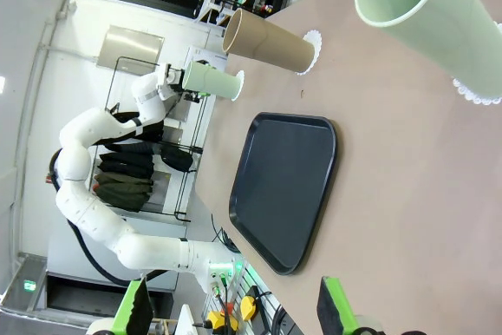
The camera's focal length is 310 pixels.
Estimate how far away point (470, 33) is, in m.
0.147
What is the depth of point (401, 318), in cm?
28.3
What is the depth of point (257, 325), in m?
0.826
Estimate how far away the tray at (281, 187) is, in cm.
56.1
